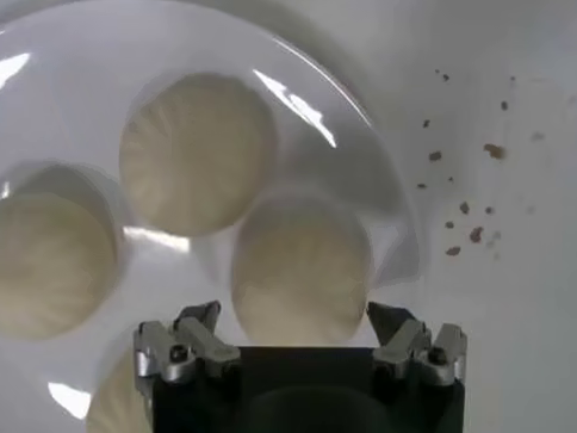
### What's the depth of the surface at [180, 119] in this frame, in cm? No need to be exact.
20

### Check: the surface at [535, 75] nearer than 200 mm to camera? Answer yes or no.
No

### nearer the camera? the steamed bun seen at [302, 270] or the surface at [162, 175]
surface at [162, 175]

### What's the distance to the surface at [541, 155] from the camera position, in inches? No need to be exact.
10

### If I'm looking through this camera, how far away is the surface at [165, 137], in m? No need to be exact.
0.20

